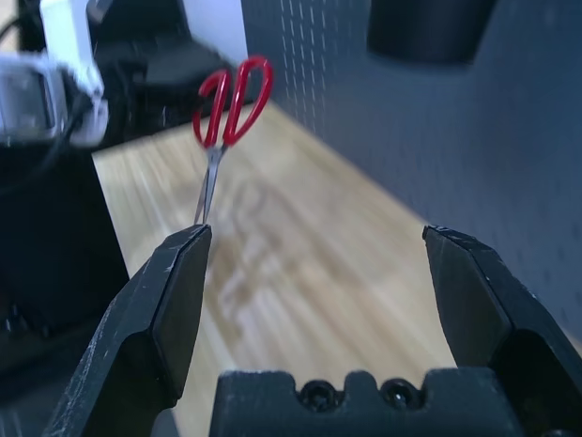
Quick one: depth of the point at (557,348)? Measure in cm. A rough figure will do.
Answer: 7 cm
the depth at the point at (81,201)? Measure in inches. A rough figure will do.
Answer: 26 in
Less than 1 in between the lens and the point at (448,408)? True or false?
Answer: false
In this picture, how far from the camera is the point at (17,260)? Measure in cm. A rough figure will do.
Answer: 75 cm
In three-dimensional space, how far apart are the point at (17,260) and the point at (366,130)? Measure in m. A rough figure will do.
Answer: 0.75 m
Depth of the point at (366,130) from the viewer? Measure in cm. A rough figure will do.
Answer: 42 cm
